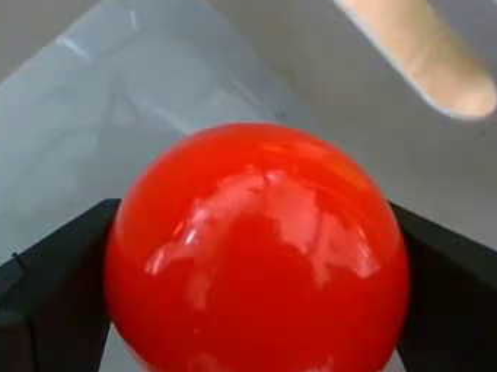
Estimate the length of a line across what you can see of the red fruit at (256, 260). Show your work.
Actual span ≈ 4.9 cm
Edges: (107, 260), (405, 260)
Span in pixels = 405 − 107 = 298 px
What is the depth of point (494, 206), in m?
0.105
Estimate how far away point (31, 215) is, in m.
0.133
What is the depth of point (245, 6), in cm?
13.0
